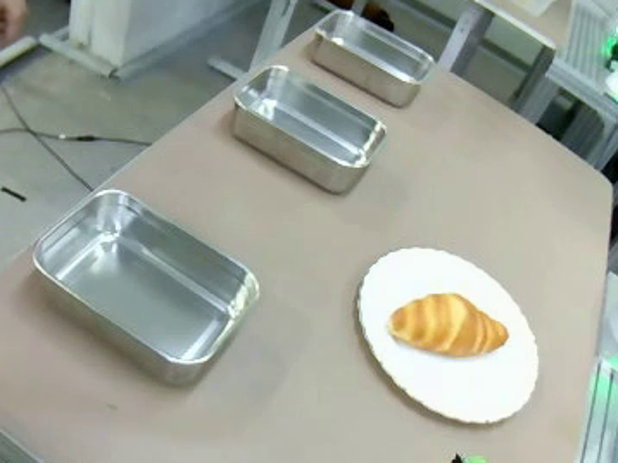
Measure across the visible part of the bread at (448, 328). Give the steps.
Real size: about 6.6 cm
Edge pixels: (448, 292), (448, 355)
Apparent size = 355 - 292 = 63 px
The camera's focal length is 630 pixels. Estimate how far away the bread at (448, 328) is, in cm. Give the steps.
Depth = focal length * real size / apparent size = 630 * 6.6 / 63 = 66.0 cm
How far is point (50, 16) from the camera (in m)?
2.382
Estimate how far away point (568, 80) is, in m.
1.537
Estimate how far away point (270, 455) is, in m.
0.531
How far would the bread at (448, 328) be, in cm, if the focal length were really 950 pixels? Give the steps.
Depth = focal length * real size / apparent size = 950 * 6.6 / 63 = 99.5 cm
